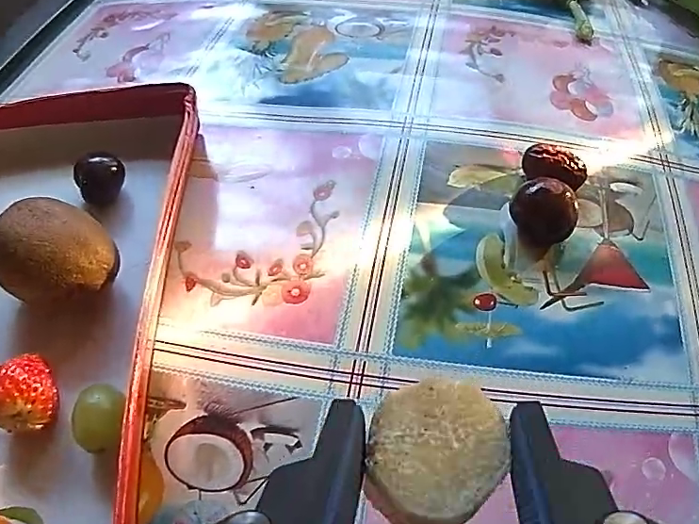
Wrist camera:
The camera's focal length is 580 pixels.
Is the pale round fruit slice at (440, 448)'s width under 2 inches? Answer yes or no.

yes

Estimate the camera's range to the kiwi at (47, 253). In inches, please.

7.3 inches

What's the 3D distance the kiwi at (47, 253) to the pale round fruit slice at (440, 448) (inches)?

6.8 inches

